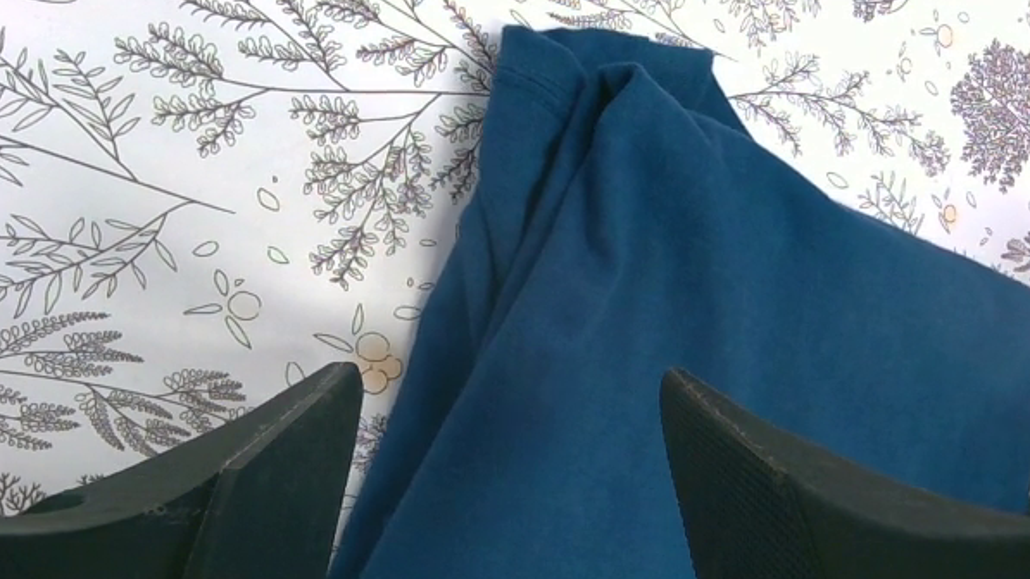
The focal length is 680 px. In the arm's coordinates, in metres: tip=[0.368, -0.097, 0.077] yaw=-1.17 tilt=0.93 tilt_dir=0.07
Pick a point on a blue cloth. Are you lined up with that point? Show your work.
Blue cloth: pixel (511, 571)
Spot straight below the gripper: (442, 362)
Offset right in the image ≈ 0.013 m
Offset up in the image ≈ -0.056 m
Image right, in the arm's axes = (cos(yaw), sin(yaw)) = (cos(-1.17), sin(-1.17)) = (0.390, -0.921)
Image up, in the arm's axes = (-sin(yaw), cos(yaw)) = (0.921, 0.390)
Move = offset right * image right + offset up * image up = 0.013 * (0.390, -0.921) + (-0.056) * (0.921, 0.390) = (-0.047, -0.034) m
Goal = tip + move = (0.368, -0.097) + (-0.047, -0.034) = (0.321, -0.131) m
Length of the move = sqrt((-0.047)^2 + (-0.034)^2) = 0.058 m
Lined up (within 0.02 m)? 0.058 >= 0.02, so no
